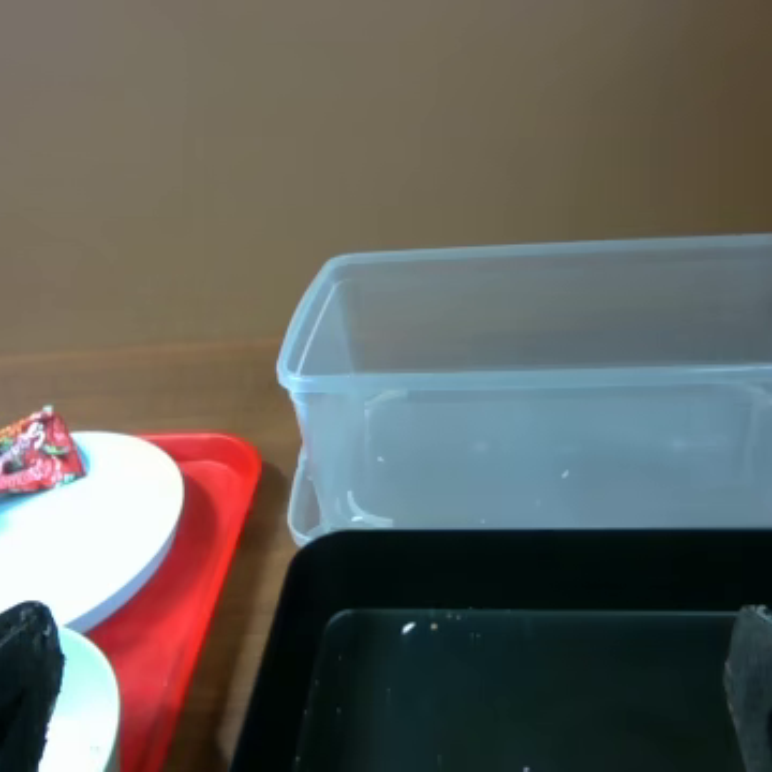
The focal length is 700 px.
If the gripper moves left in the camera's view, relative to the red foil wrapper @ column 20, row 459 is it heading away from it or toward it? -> Toward it
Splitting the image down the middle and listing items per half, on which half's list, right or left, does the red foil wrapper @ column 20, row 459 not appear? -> Right
